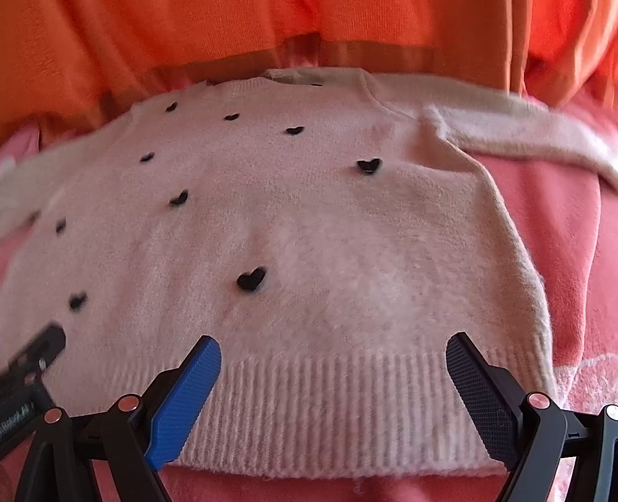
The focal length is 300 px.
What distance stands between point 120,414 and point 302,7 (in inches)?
20.78

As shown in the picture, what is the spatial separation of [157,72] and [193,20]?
0.121 meters

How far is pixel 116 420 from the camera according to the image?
0.062m

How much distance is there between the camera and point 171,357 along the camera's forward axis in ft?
0.576

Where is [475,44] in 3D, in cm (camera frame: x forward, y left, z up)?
(34.5, -25.1, 32.7)

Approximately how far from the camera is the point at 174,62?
0.429 metres

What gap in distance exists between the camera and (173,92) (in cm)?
45.7

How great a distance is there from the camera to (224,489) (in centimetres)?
13.6

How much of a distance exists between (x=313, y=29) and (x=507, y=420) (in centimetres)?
52.4

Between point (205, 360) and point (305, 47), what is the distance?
0.493 meters

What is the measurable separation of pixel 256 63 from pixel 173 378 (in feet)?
1.694

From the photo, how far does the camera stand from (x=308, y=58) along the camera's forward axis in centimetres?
43.7

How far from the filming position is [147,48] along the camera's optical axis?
395mm

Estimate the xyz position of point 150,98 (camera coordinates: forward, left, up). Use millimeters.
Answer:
(460, 298, 280)

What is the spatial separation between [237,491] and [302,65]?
54.9 cm

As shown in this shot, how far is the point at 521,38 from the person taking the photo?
30.5cm

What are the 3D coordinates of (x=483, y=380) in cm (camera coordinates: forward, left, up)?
(7.9, -5.5, -4.1)

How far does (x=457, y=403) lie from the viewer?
0.438 feet
